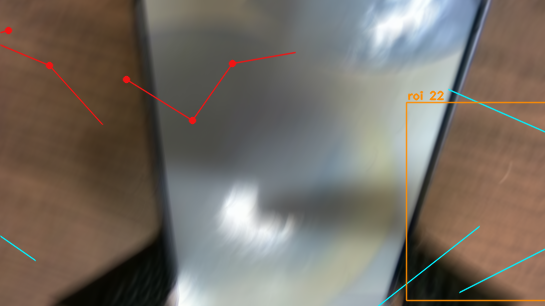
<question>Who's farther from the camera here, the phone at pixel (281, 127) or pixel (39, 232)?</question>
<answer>The more distant is pixel (39, 232).</answer>
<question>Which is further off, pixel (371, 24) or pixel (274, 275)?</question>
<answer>The farther one is pixel (274, 275).</answer>
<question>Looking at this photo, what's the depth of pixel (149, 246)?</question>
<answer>8 cm, roughly.</answer>
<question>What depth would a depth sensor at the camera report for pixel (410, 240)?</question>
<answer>It's roughly 9 cm from the lens.</answer>
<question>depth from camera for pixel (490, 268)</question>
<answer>10 cm.</answer>
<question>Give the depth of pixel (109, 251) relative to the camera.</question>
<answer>I'd estimate 10 cm.</answer>
